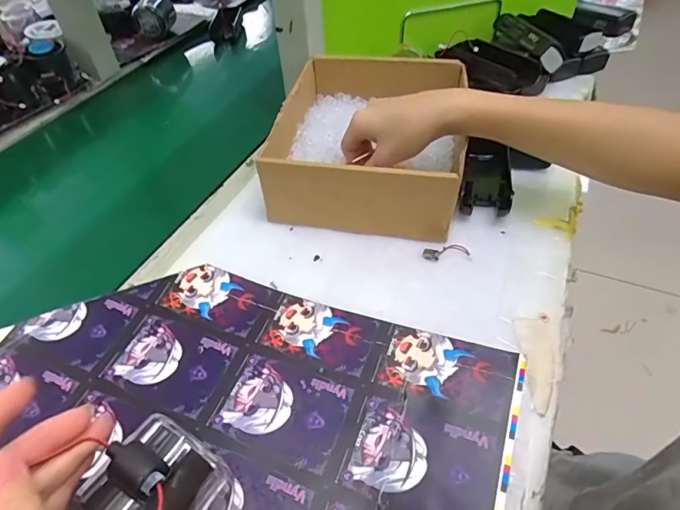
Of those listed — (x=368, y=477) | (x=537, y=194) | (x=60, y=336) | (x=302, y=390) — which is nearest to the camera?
(x=368, y=477)

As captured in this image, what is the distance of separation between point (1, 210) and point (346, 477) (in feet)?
2.094

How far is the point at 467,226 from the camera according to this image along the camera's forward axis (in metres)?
0.399

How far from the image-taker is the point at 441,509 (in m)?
0.244

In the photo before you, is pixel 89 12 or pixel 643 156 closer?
pixel 643 156

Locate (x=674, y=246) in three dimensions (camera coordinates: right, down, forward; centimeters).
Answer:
(88.3, -2.3, 118.5)

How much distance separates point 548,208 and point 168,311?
34.8cm

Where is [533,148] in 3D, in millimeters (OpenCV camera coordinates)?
(157, -86, 359)

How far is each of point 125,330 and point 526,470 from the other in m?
0.292

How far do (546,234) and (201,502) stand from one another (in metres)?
0.338

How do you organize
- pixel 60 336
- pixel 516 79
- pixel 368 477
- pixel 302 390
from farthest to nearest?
pixel 516 79, pixel 60 336, pixel 302 390, pixel 368 477

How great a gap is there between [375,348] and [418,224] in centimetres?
11.9

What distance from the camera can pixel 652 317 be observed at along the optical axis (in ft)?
3.768

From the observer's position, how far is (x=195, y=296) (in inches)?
13.72

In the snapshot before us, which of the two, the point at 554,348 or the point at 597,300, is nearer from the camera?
the point at 554,348

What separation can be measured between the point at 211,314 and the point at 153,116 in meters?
0.596

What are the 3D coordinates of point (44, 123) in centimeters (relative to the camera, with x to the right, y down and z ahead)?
(-40.5, -18.0, 58.5)

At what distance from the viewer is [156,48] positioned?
70.9 cm

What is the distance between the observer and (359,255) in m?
0.378

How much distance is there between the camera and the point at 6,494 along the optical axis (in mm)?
160

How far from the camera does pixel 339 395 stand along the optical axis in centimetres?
29.4

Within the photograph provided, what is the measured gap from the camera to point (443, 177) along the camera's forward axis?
33.7cm

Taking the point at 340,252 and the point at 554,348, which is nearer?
the point at 554,348
